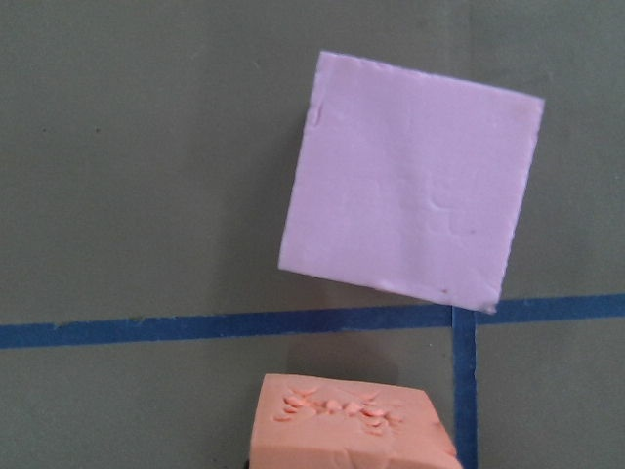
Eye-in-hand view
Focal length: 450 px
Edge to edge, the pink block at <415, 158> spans 61 millimeters.
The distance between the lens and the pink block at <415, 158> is 122 millimeters.
